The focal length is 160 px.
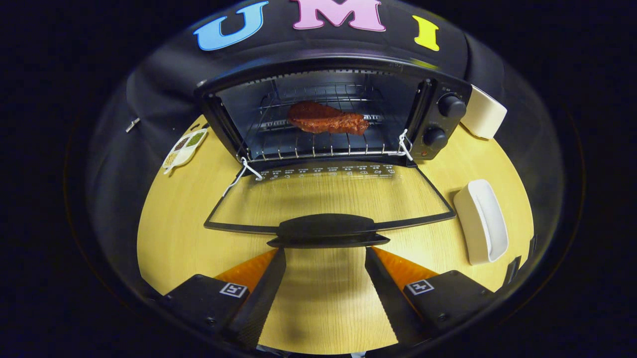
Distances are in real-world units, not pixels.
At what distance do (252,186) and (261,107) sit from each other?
0.169 m

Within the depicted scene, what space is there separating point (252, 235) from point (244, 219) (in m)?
0.034

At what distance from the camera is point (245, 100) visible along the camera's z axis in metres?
0.191

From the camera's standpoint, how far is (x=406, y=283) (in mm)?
74

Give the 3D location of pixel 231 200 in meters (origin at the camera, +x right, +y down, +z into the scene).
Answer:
(-0.157, 0.028, 0.244)

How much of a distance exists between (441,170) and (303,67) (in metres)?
0.279

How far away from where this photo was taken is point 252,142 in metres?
0.232

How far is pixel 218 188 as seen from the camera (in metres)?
0.261

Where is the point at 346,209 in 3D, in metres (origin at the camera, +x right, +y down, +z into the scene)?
(0.031, 0.037, 0.214)

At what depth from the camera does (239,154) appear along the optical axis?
8.37 inches

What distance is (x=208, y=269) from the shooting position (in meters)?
0.184

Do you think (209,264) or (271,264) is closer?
(271,264)

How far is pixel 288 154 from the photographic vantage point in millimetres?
242

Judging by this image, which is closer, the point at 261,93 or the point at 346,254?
the point at 346,254

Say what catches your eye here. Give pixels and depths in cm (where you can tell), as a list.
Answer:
- seasoning tray [183, 149]
- toaster oven door [326, 199]: 22.5 cm

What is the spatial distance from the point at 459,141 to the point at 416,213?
0.884 feet

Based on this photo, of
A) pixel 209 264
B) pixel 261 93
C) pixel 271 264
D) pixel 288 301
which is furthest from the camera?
pixel 261 93

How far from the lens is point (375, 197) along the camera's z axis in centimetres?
21.8
